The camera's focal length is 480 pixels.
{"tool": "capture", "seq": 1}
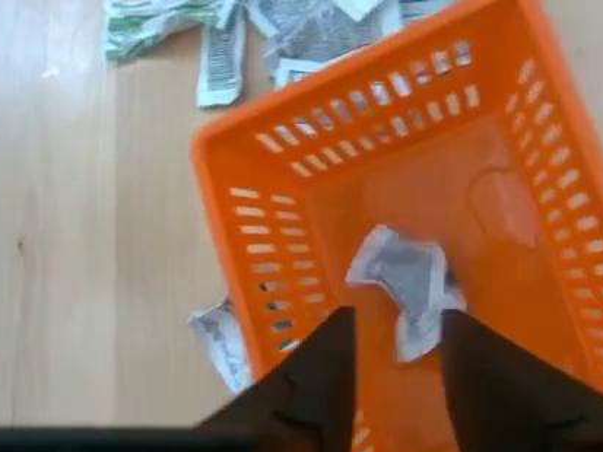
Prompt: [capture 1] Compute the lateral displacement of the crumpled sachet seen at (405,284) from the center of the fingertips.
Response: right 1 cm

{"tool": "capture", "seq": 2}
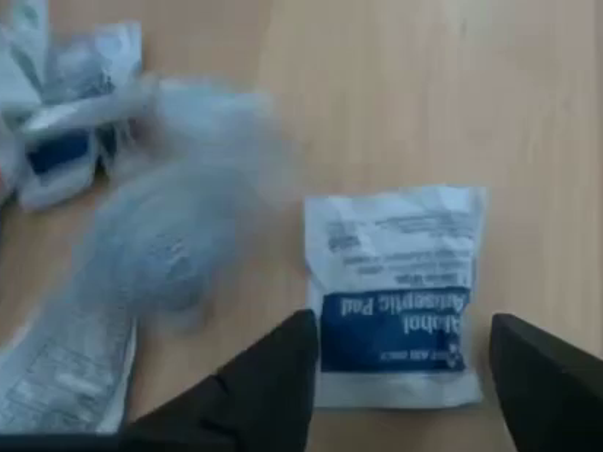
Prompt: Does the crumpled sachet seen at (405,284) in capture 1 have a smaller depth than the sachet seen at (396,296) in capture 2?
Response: no

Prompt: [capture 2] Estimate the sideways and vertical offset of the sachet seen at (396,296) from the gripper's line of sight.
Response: left 0 cm / up 1 cm

